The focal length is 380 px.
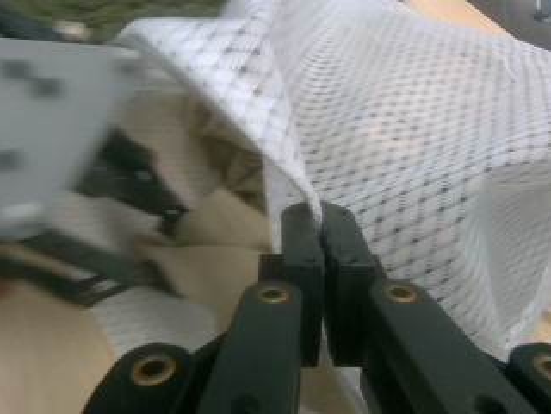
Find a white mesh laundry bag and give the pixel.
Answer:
(448,130)

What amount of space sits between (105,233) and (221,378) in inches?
7.95

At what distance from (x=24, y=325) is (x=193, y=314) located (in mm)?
90

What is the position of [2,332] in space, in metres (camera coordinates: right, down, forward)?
(-0.146, 0.067, 0.200)

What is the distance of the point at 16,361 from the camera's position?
19.4cm

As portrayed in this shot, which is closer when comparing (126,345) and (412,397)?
(412,397)

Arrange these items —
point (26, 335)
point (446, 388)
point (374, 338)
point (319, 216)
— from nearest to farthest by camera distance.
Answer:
point (446, 388), point (374, 338), point (319, 216), point (26, 335)

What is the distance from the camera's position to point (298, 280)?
0.261 feet

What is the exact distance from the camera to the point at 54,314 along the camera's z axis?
0.679ft

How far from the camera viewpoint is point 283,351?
56 millimetres

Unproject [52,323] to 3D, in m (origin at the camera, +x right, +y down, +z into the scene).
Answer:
(-0.122, 0.064, 0.205)

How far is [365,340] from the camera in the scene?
0.075 metres

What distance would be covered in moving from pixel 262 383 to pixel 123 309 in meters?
0.186

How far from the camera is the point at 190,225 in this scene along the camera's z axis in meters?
0.227

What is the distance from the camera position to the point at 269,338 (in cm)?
5.9

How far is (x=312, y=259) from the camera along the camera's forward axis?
81 millimetres

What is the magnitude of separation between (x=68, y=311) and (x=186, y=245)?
0.074m

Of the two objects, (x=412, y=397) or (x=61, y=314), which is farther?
(x=61, y=314)
